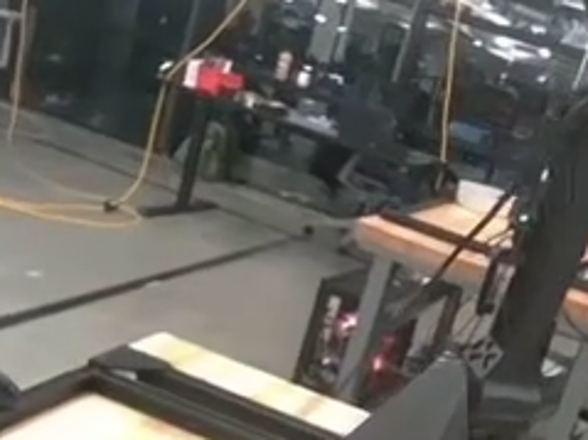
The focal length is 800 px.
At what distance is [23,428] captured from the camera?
2.604 ft

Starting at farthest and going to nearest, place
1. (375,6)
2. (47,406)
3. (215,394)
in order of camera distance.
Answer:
(375,6), (215,394), (47,406)

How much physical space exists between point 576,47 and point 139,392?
401.7 centimetres

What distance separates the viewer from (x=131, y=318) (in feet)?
12.779

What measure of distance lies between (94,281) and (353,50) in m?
1.947

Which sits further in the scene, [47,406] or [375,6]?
[375,6]

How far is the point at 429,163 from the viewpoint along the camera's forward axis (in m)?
4.718

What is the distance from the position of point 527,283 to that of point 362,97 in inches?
168.35

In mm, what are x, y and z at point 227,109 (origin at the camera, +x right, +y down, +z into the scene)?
(-382, -697, 5323)

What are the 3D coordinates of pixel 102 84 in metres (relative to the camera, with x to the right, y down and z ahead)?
(-1.160, -0.851, 5.517)

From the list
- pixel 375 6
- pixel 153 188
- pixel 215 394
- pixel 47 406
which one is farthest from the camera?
pixel 153 188

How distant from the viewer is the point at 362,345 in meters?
2.472

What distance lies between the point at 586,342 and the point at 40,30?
452.9 centimetres

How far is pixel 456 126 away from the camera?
15.146ft

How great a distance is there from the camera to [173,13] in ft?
17.300

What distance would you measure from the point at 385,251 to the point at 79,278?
7.424 feet

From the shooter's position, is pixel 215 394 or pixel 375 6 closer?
pixel 215 394

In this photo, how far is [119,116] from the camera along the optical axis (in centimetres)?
549.9

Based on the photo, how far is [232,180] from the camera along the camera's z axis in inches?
219.12

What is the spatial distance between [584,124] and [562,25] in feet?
13.438

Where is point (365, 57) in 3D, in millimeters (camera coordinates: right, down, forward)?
(439, -963, 4814)

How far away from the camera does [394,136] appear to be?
4.785 meters

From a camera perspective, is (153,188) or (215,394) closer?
(215,394)
